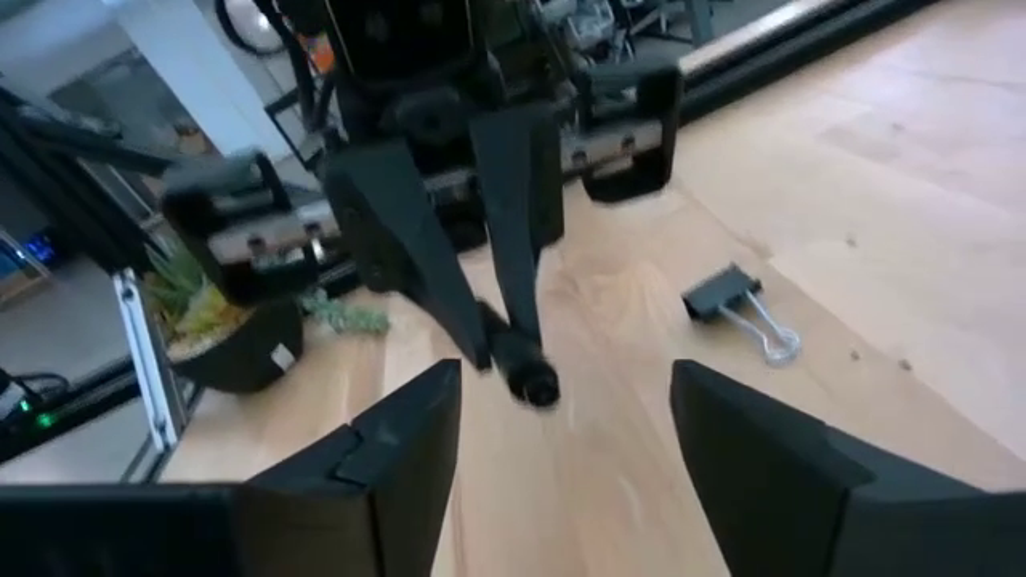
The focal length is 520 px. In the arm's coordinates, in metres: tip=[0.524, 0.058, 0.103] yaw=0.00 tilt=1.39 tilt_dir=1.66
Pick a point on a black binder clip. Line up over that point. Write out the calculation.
Black binder clip: at (735, 305)
Where the gripper would land: (565, 379)
Offset right in the image: about 0.057 m
Offset up in the image: about 0.125 m
Image right, in the arm's axes = (cos(yaw), sin(yaw)) = (cos(0.00), sin(0.00)) = (1.000, 0.000)
Image up, in the arm's axes = (-sin(yaw), cos(yaw)) = (0.000, 1.000)
Move = offset right * image right + offset up * image up = 0.057 * (1.000, 0.000) + 0.125 * (0.000, 1.000) = (0.057, 0.125) m
Target = tip + move = (0.524, 0.058) + (0.057, 0.125) = (0.581, 0.183) m
Length of the move = sqrt(0.057^2 + 0.125^2) = 0.137 m
Lined up before the move (within 0.02 m)? 0.137 >= 0.02, so no
